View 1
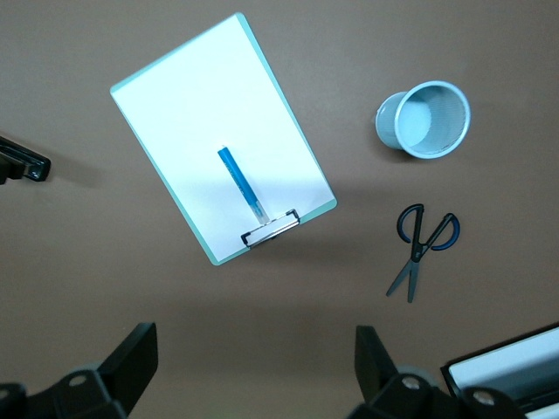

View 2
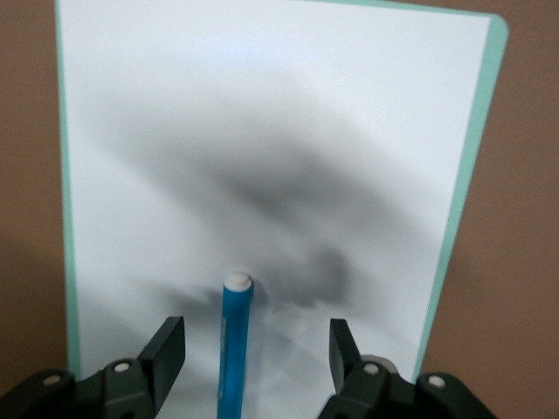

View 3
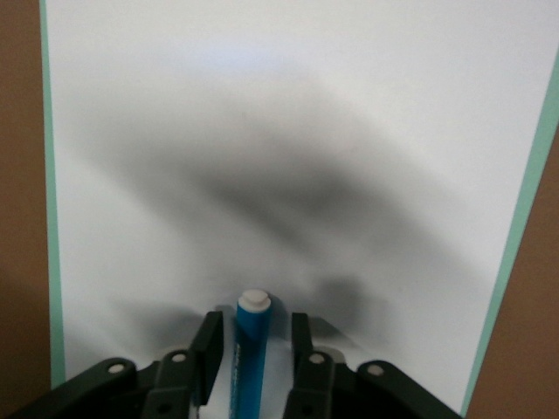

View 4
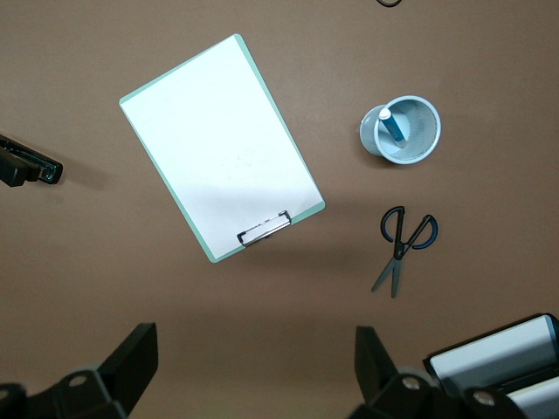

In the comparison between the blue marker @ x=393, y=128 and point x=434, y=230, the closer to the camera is the blue marker @ x=393, y=128.
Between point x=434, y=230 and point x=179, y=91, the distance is 18.8 inches.
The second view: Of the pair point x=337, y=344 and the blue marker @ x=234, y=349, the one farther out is the blue marker @ x=234, y=349.
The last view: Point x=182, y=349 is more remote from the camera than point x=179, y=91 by 3.5 inches.
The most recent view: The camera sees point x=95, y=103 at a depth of 21.3 inches.
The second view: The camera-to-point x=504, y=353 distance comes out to 8.0 inches.
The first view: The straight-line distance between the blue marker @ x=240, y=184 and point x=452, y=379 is 18.9 inches.
